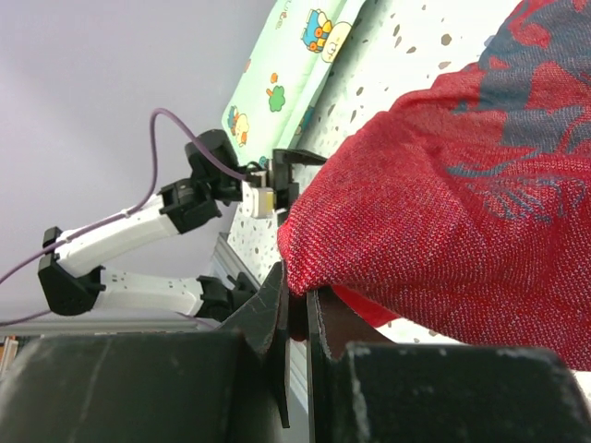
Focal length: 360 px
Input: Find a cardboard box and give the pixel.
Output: I don't see a cardboard box.
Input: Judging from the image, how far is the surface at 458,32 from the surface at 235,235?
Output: 27.7 in.
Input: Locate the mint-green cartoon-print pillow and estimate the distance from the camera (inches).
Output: 286,74, 28.0 in
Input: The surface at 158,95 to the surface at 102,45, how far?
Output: 5.6 in.
